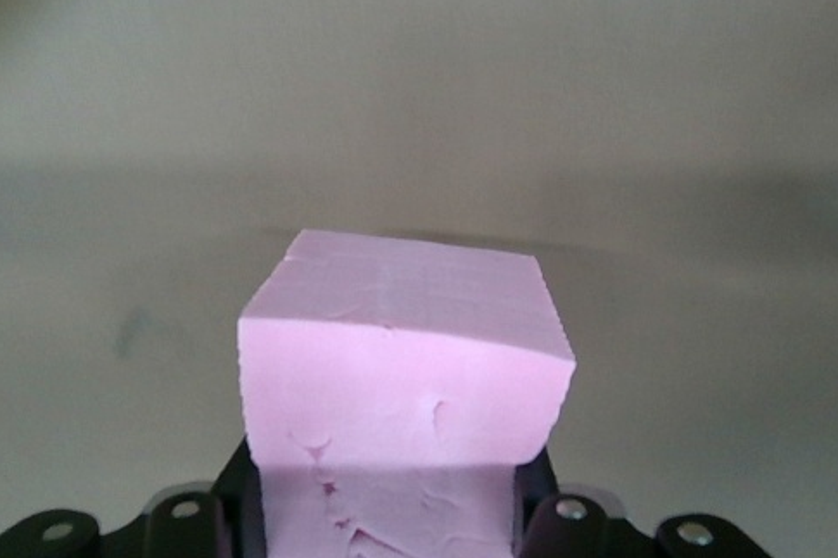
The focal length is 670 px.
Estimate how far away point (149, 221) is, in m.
0.217
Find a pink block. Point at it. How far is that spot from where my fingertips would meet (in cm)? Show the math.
Where the fingertips would meet: pixel (395, 474), depth: about 16.4 cm
Pink block: pixel (406, 365), depth: about 11.9 cm
Forward = object depth - fingertip depth = 11.9 - 16.4 = -4.5 cm
Right of the fingertips: about 0.5 cm
Down from the fingertips: about -3.7 cm
Total distance = sqrt(forward^2 + right^2 + down^2) = sqrt((-4.5)^2 + 0.5^2 + (-3.7)^2) = 5.8 cm
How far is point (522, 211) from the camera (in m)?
0.218
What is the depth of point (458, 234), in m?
0.220
